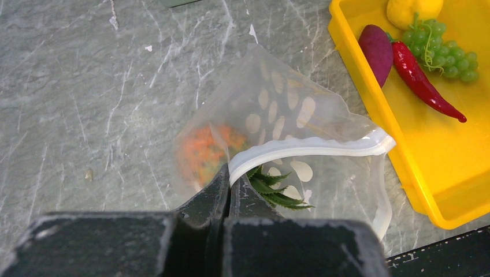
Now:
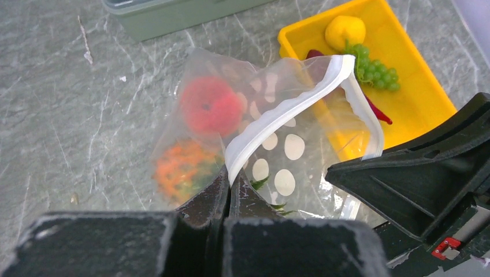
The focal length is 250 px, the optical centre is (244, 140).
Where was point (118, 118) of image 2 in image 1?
[140, 91]
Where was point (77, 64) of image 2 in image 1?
[102, 30]
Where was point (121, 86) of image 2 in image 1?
[145, 56]
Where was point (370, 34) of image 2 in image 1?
[447, 8]
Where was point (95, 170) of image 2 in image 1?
[112, 146]
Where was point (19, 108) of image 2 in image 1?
[41, 73]
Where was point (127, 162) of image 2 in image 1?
[147, 141]
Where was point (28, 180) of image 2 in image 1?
[44, 151]
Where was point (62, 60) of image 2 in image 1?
[87, 24]
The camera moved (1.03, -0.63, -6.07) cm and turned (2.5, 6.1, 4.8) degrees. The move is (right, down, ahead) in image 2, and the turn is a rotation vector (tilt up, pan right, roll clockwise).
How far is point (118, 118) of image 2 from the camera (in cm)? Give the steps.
Same point in image 1: (140, 91)
Lens distortion: small
Without the rotation = (140, 91) rotated by (-2.5, -6.1, -4.8) degrees = (105, 110)
Disparity in x = 105 - 118 = -13 px
Pixels from centre = 105 - 244 = -139 px
Depth = (focal length * move right - pixels from centre * move ahead) / disparity = (250 * 1.03 - (-139) * (-6.07)) / (-13) = (257.5 - 843.73) / (-13) = -586.23 / (-13) = 45.1 cm
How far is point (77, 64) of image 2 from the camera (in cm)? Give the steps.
Same point in image 1: (102, 30)
Lens distortion: small
Without the rotation = (102, 30) rotated by (-2.5, -6.1, -4.8) degrees = (58, 49)
Disparity in x = 58 - 77 = -19 px
Pixels from centre = 58 - 244 = -186 px
Depth = (focal length * move right - pixels from centre * move ahead) / disparity = (250 * 1.03 - (-186) * (-6.07)) / (-19) = (257.5 - 1129.02) / (-19) = -871.52 / (-19) = 45.9 cm
